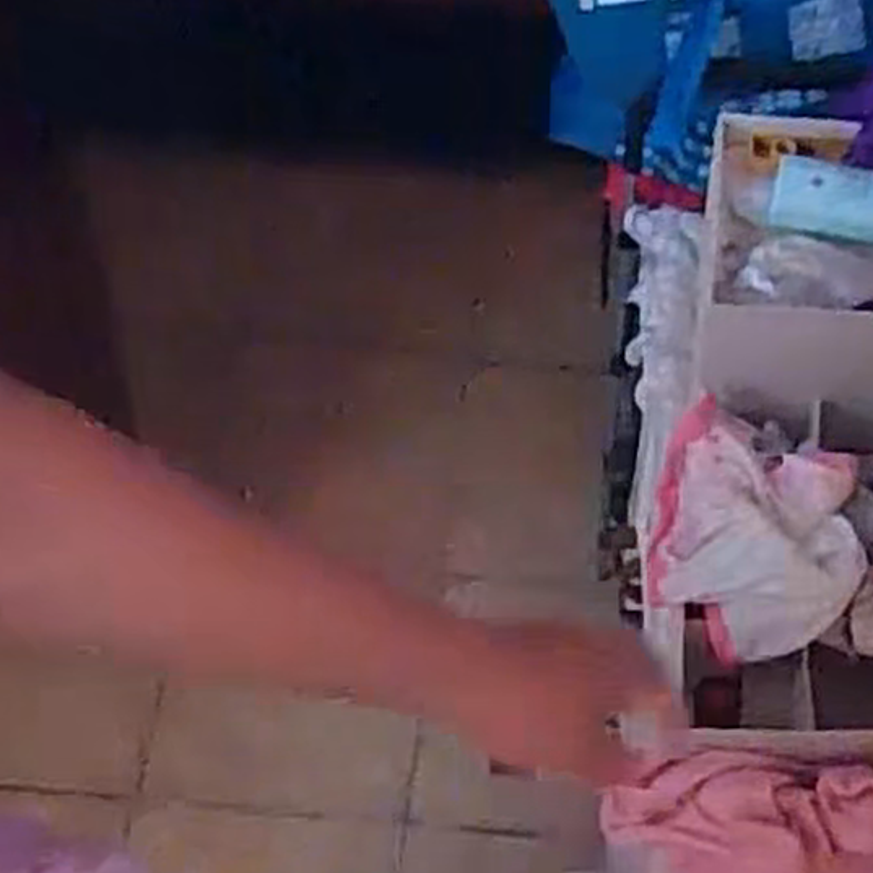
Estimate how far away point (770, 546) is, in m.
0.67
